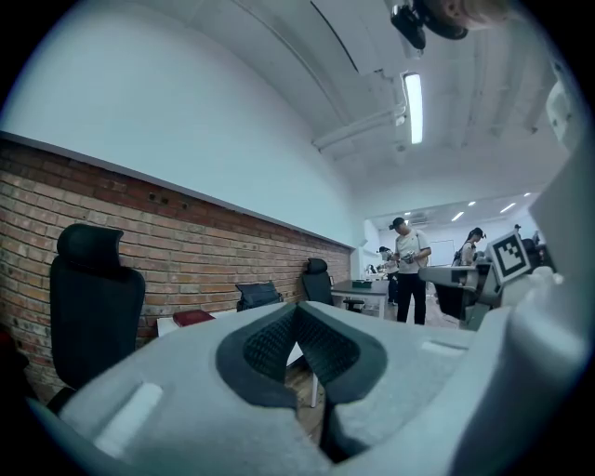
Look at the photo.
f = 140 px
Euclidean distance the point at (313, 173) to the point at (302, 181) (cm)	35.1
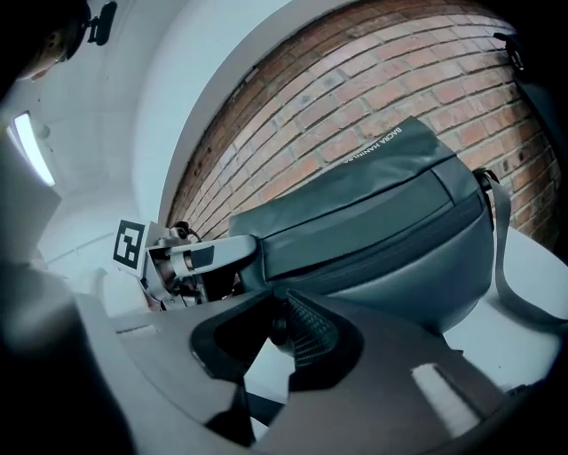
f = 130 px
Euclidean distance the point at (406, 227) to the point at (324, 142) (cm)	32.3
